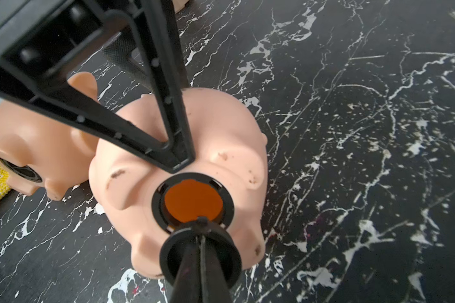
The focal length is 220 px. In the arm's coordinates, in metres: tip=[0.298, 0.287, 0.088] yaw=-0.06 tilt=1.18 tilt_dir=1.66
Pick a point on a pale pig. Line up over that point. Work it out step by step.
Pale pig: at (230, 130)
Going straight down, the gripper lands at: (203, 248)
Offset right in the image: about 0.020 m
Offset up in the image: about 0.044 m
Image right, in the arm's axes = (cos(yaw), sin(yaw)) = (cos(-0.06), sin(-0.06)) = (0.998, -0.060)
Image up, in the arm's axes = (-sin(yaw), cos(yaw)) = (0.060, 0.998)
Move = offset right * image right + offset up * image up = 0.020 * (0.998, -0.060) + 0.044 * (0.060, 0.998) = (0.023, 0.043) m
Target = tip + move = (0.298, 0.287) + (0.023, 0.043) = (0.321, 0.330) m
Distance to move = sqrt(0.023^2 + 0.043^2) = 0.049 m
Lined up before moving (within 0.02 m)? 0.049 >= 0.02, so no
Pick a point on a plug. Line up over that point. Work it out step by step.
Plug: at (170, 259)
Going straight down, the gripper lands at: (203, 248)
Offset right in the image: about -0.008 m
Offset up in the image: about -0.005 m
Image right, in the arm's axes = (cos(yaw), sin(yaw)) = (cos(-0.06), sin(-0.06)) = (0.998, -0.060)
Image up, in the arm's axes = (-sin(yaw), cos(yaw)) = (0.060, 0.998)
Move = offset right * image right + offset up * image up = -0.008 * (0.998, -0.060) + (-0.005) * (0.060, 0.998) = (-0.008, -0.005) m
Target = tip + move = (0.298, 0.287) + (-0.008, -0.005) = (0.290, 0.282) m
Distance to move = sqrt((-0.008)^2 + (-0.005)^2) = 0.009 m
Lined up before moving (within 0.02 m)? 0.009 < 0.02, so yes
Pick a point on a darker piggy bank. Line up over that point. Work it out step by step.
Darker piggy bank: at (36, 144)
Going straight down, the gripper lands at: (203, 248)
Offset right in the image: about -0.153 m
Offset up in the image: about 0.086 m
Image right, in the arm's axes = (cos(yaw), sin(yaw)) = (cos(-0.06), sin(-0.06)) = (0.998, -0.060)
Image up, in the arm's axes = (-sin(yaw), cos(yaw)) = (0.060, 0.998)
Move = offset right * image right + offset up * image up = -0.153 * (0.998, -0.060) + 0.086 * (0.060, 0.998) = (-0.148, 0.095) m
Target = tip + move = (0.298, 0.287) + (-0.148, 0.095) = (0.150, 0.382) m
Distance to move = sqrt((-0.148)^2 + 0.095^2) = 0.176 m
Lined up before moving (within 0.02 m)? 0.176 >= 0.02, so no
